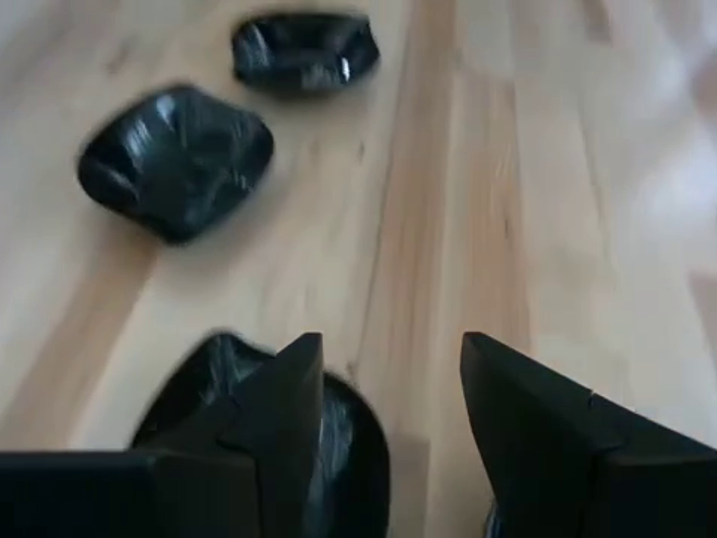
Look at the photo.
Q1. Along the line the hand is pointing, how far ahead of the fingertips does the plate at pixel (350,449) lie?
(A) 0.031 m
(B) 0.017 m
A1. (A)

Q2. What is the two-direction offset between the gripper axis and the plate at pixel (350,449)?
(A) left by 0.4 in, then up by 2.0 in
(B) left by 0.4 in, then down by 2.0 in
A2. (B)

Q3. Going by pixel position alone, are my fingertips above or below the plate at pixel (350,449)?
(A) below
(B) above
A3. (B)

